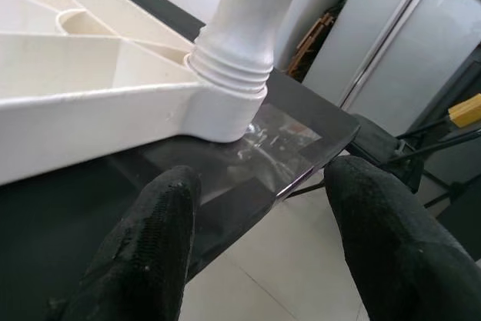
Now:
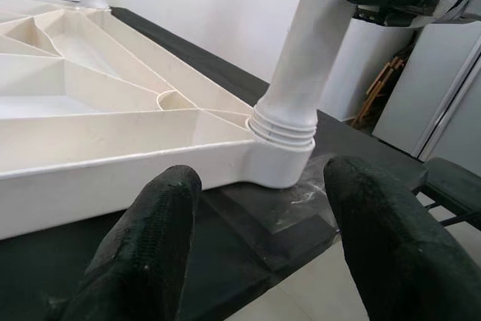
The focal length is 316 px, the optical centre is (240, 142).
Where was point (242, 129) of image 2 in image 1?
[182, 68]
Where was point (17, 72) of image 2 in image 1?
out of view
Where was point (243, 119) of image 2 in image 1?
[181, 56]
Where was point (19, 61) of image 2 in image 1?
out of view
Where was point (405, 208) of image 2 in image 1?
on the gripper
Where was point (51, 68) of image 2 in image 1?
out of view
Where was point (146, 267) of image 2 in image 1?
on the gripper
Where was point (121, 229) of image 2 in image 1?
on the gripper
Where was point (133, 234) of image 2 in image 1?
on the gripper
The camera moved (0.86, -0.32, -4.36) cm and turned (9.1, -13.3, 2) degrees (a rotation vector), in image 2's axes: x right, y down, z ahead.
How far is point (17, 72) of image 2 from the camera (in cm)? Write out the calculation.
In image 1: out of view, so can't triangulate
Depth ≈ 26.8 cm
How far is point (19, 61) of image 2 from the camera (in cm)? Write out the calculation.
In image 1: out of view, so can't triangulate
Depth ≈ 26.9 cm
